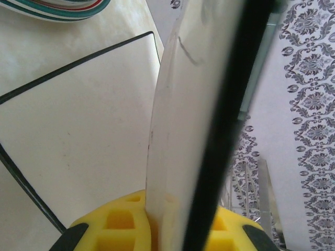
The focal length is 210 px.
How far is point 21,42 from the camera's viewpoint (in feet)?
0.45

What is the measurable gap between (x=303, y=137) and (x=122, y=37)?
13.14 inches

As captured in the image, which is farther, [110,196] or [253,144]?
[253,144]

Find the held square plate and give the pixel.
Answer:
(177,131)

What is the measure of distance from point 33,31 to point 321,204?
0.55m

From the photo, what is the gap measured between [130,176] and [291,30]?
0.944 ft

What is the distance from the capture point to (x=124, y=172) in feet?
0.68

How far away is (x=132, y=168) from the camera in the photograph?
0.22 meters

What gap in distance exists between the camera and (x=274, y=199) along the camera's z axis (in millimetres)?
446

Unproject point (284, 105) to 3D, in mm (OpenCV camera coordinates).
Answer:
(198, -35, 336)

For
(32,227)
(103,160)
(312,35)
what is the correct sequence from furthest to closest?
1. (312,35)
2. (103,160)
3. (32,227)

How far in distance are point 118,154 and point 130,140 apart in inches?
0.97

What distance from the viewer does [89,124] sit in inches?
6.98

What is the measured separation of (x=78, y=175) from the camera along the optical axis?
0.16m

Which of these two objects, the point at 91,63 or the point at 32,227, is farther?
the point at 91,63

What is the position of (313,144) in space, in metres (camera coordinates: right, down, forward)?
(0.260, 0.029, 0.354)

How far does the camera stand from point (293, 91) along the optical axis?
1.050 feet

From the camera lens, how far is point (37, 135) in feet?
0.45
